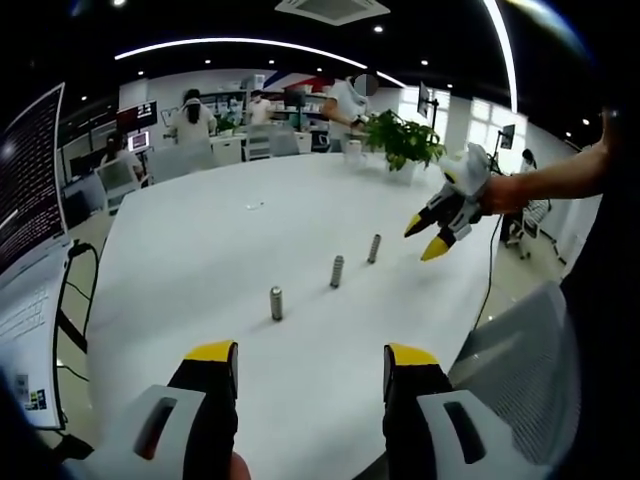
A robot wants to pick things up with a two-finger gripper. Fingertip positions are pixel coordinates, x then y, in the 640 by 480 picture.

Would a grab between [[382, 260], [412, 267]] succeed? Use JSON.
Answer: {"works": false, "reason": "misses"}

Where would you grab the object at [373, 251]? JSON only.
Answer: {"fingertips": [[362, 248], [385, 251]]}

